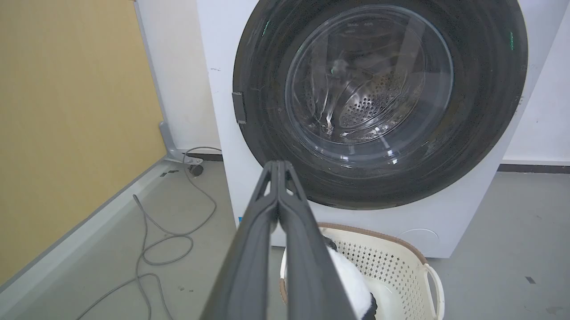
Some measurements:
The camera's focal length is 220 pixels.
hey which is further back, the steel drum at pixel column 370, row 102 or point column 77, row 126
The more distant is point column 77, row 126.

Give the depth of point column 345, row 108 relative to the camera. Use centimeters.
Looks like 47.3cm.

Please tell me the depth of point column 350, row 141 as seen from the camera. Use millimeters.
497mm, roughly.

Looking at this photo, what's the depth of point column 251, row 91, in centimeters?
Roughly 40.5cm.

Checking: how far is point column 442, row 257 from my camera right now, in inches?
It's 23.4in away.

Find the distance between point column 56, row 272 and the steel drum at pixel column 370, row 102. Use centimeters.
About 102.2cm, straight-line.

